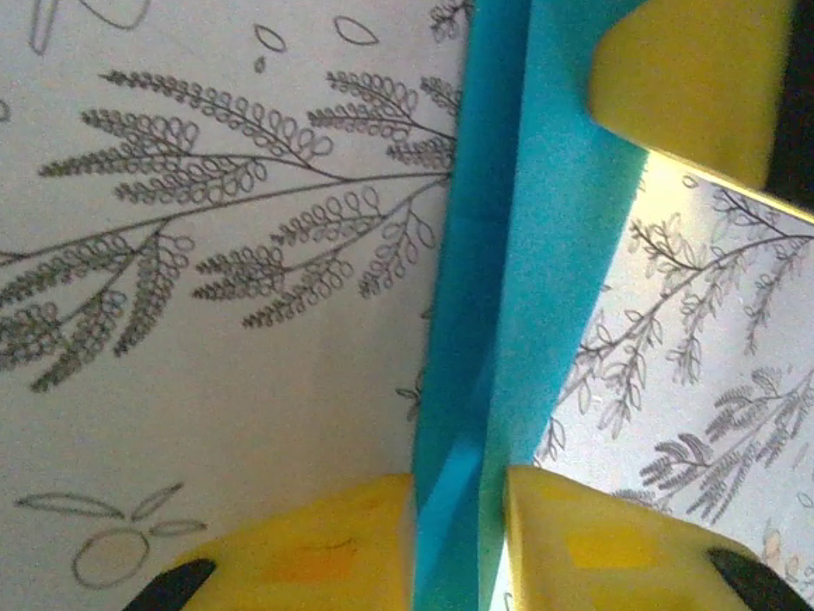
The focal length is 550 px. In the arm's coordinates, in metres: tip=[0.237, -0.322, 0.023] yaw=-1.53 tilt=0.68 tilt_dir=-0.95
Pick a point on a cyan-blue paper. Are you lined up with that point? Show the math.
Cyan-blue paper: at (545, 181)
Going straight down, the gripper lands at: (443, 483)
Error right in the picture ≈ 0.021 m
Error up in the picture ≈ 0.054 m
Picture right, in the arm's axes = (cos(yaw), sin(yaw)) = (cos(-1.53), sin(-1.53)) = (0.041, -0.999)
Picture up, in the arm's axes = (-sin(yaw), cos(yaw)) = (0.999, 0.041)
Move = error right × picture right + error up × picture up = 0.021 × (0.041, -0.999) + 0.054 × (0.999, 0.041) = (0.055, -0.019) m
Target = tip + move = (0.237, -0.322) + (0.055, -0.019) = (0.292, -0.341) m
Length of the move = √(0.055² + (-0.019)²) = 0.058 m
Lined up (within 0.02 m)? 0.058 ≥ 0.02, so no
